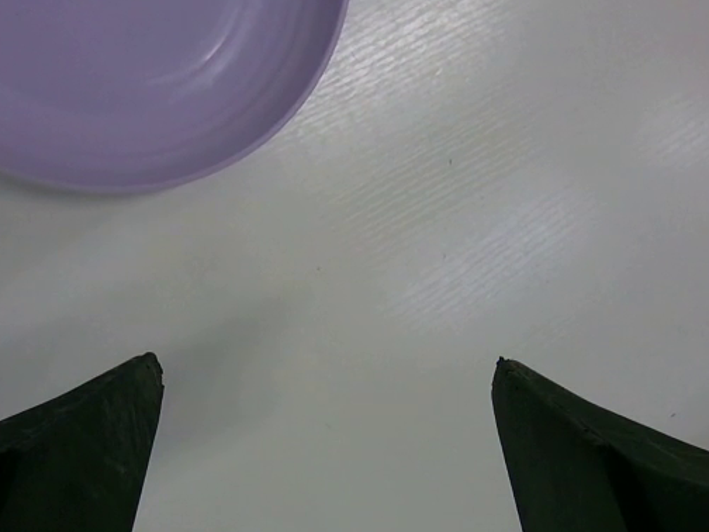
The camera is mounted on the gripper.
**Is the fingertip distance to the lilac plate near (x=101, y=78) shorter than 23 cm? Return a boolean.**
true

